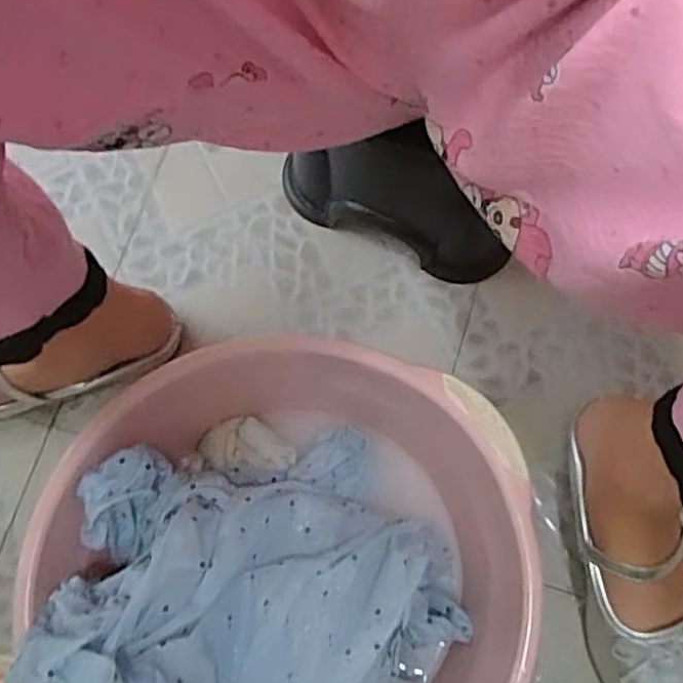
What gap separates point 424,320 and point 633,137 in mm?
297

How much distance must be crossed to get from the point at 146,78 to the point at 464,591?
1.250 ft

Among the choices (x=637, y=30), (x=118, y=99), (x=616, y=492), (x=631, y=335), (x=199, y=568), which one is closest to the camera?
(x=637, y=30)

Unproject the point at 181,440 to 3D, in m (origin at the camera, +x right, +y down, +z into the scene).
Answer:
(-0.119, 0.074, 0.492)

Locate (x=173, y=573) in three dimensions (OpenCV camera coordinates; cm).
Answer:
(-9.7, 13.4, 37.8)

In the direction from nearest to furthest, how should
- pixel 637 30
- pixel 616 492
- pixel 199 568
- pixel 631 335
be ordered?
pixel 637 30 < pixel 199 568 < pixel 616 492 < pixel 631 335

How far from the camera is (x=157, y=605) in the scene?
0.366m

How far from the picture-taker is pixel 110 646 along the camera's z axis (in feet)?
1.103

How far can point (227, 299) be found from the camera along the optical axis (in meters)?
0.572

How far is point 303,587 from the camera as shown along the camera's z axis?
0.397 meters

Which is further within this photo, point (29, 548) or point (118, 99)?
point (29, 548)

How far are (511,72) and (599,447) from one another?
25.2cm

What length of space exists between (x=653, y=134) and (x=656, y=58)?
0.028 m

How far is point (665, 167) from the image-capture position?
0.263 metres

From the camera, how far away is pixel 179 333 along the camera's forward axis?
0.548 metres

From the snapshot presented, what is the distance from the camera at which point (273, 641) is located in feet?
1.269

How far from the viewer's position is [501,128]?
32.8 centimetres

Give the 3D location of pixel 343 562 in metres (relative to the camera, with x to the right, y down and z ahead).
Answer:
(0.001, 0.140, 0.410)

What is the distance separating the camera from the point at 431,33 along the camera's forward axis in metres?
0.314

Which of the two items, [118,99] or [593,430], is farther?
[593,430]

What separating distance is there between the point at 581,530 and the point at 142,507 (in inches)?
12.46

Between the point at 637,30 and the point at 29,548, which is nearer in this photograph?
the point at 637,30

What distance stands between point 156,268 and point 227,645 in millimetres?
323
